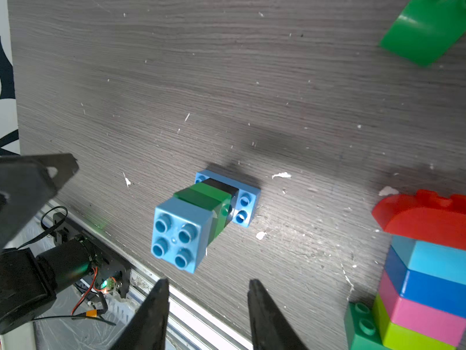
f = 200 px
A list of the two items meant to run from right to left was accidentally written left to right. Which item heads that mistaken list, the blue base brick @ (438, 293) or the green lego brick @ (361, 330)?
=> the green lego brick
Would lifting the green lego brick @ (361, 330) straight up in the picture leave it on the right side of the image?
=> yes
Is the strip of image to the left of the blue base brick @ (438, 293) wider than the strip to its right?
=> yes
